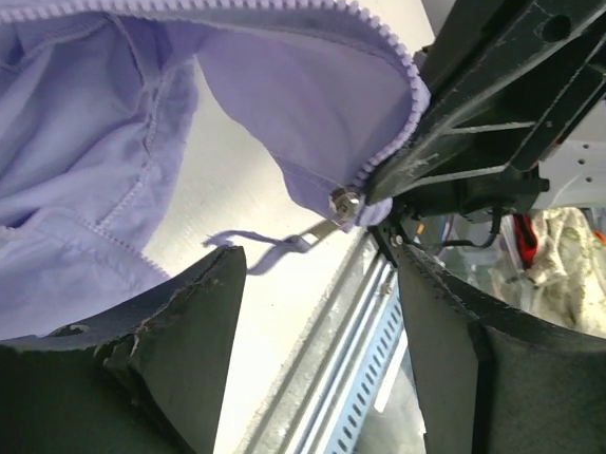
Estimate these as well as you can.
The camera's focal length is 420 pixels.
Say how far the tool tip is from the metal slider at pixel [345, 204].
21 mm.
